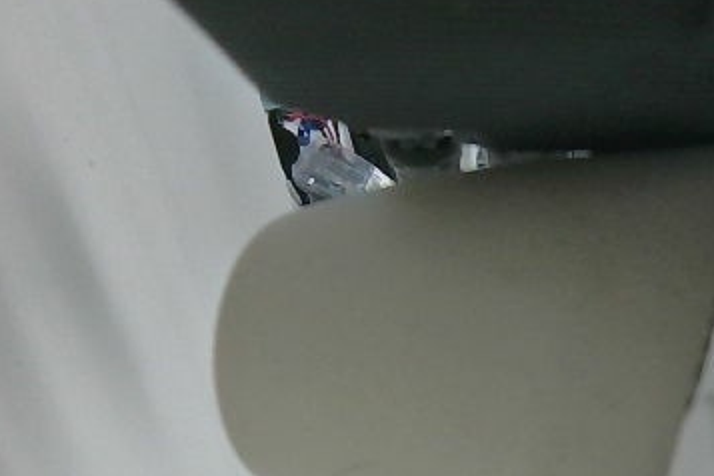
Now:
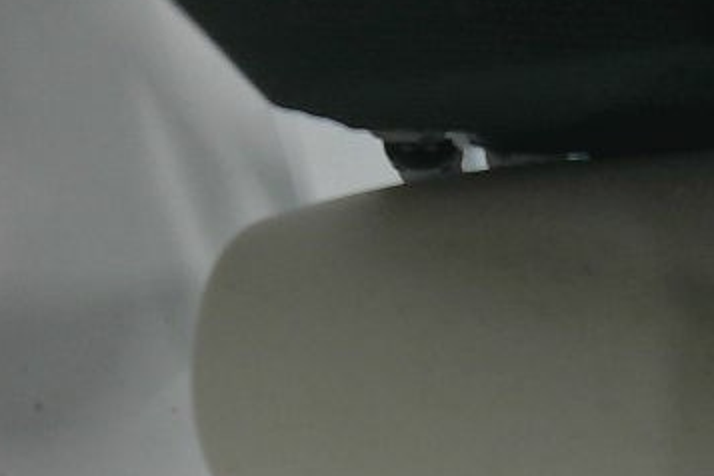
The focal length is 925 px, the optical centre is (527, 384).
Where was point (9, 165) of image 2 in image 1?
out of view
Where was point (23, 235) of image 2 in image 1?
out of view
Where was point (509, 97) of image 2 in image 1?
on the gripper
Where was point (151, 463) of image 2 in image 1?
out of view
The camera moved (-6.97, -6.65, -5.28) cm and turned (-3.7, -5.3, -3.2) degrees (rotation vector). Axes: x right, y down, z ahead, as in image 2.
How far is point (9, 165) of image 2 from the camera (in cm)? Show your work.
In image 1: out of view, so can't triangulate
Depth ≈ 17.7 cm
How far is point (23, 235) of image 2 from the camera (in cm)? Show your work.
In image 1: out of view, so can't triangulate
Depth ≈ 17.9 cm
